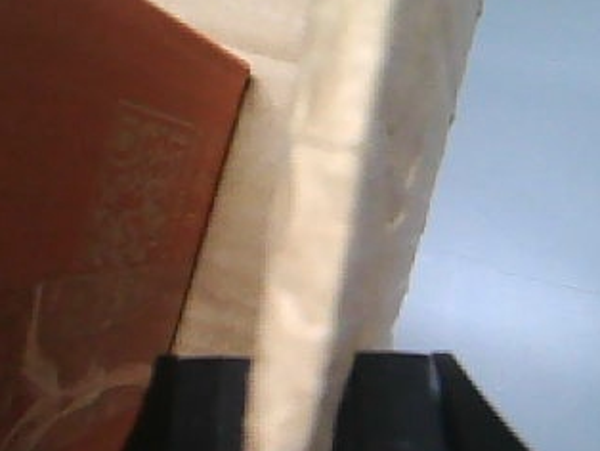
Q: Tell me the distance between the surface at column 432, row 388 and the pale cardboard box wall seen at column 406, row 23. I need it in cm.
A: Approximately 4 cm
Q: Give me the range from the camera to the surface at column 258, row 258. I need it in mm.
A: Approximately 280 mm
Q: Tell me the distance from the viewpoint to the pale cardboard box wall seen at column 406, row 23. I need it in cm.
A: Approximately 11 cm
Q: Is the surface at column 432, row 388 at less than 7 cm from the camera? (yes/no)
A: No
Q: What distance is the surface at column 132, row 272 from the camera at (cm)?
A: Approximately 24 cm
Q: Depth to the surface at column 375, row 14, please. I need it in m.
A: Approximately 0.10 m
